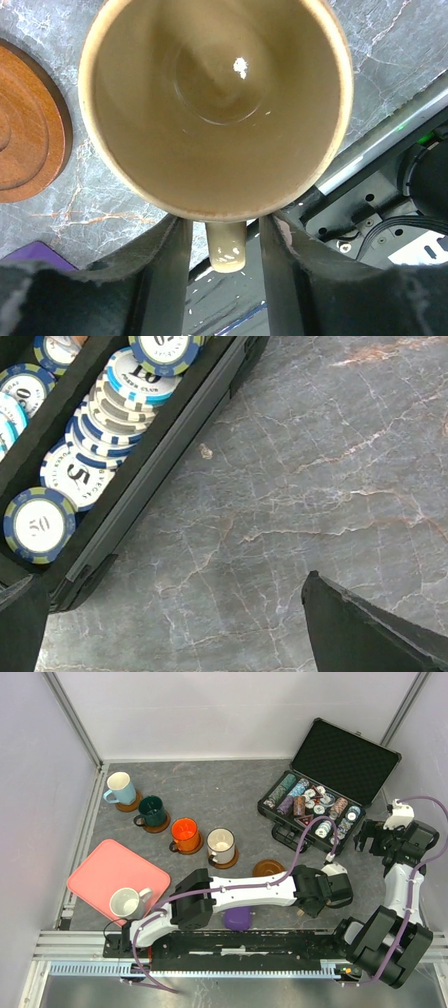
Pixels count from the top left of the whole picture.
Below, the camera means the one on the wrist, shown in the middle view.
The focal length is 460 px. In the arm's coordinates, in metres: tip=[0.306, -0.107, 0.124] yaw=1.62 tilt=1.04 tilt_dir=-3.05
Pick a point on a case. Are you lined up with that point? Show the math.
Case: at (168, 464)
Where the gripper would land if lowered vertically: (193, 592)
Error right in the picture ≈ -0.011 m
Error up in the picture ≈ 0.066 m
Picture right, in the arm's axes = (cos(yaw), sin(yaw)) = (cos(1.62), sin(1.62)) = (-0.049, 0.999)
Picture up, in the arm's axes = (-sin(yaw), cos(yaw)) = (-0.999, -0.049)
Move = error right · picture right + error up · picture up = -0.011 · (-0.049, 0.999) + 0.066 · (-0.999, -0.049) = (-0.065, -0.014) m
Goal = tip + move = (0.306, -0.107) + (-0.065, -0.014) = (0.241, -0.121) m
Length of the move = √((-0.065)² + (-0.014)²) = 0.066 m
Lined up (within 0.02 m)? 0.066 ≥ 0.02, so no
